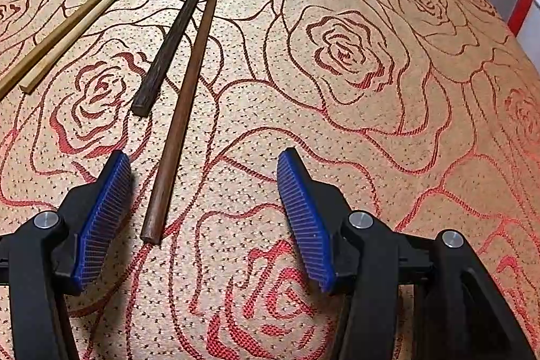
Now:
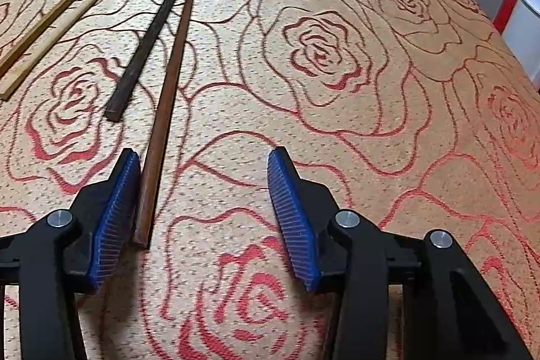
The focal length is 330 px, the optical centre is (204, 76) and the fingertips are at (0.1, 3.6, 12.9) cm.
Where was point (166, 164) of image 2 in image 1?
[194, 160]
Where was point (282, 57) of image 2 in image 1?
[307, 55]
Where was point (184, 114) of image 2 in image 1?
[212, 109]
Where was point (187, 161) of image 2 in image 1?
[215, 156]
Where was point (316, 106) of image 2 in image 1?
[341, 104]
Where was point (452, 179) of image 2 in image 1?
[471, 179]
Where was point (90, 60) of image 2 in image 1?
[115, 55]
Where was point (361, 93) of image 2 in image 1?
[385, 92]
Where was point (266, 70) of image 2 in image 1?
[291, 68]
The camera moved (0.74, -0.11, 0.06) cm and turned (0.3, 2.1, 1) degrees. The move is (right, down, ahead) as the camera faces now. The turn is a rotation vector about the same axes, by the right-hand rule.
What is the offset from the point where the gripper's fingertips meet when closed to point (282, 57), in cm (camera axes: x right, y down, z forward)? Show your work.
In image 1: (307, 55)
Lens distortion: too large to triangulate
Estimated depth ≈ 18.1 cm
Right of the camera = (x - centre x) * depth / focal length = (282 - 204) * 18.1 / 330 = 4.3 cm
Down from the camera = (y - centre y) * depth / focal length = (57 - 76) * 18.1 / 330 = -1.0 cm
Offset = (right, down, depth) - fingertips = (4.3, -1.0, 18.1) - (0.1, 3.6, 12.9) = (4.2, -4.6, 5.2) cm
Would the fingertips close on that exact spot? no
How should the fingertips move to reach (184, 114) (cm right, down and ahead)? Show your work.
In image 1: (212, 109)
Lens distortion: small
Corrected for the turn = (212, 109) rotated by (-0.3, -2.1, -1) degrees = (200, 111)
Parallax in x = 200 - 184 = 16 px
Pixels from centre = 200 - 204 = -4 px
Depth = (focal length * move right - pixels from centre * move ahead) / parallax = (330 * 0.74 - (-4) * 0.06) / 16 = (244.2 - (-0.24)) / 16 = 244.44 / 16 = 15.3 cm
Right of the camera = (x - centre x) * depth / focal length = (184 - 204) * 15.3 / 330 = -0.9 cm
Down from the camera = (y - centre y) * depth / focal length = (114 - 76) * 15.3 / 330 = 1.8 cm
Offset = (right, down, depth) - fingertips = (-0.9, 1.8, 15.3) - (0.1, 3.6, 12.9) = (-1.0, -1.8, 2.4) cm
Would the fingertips close on that exact spot? no
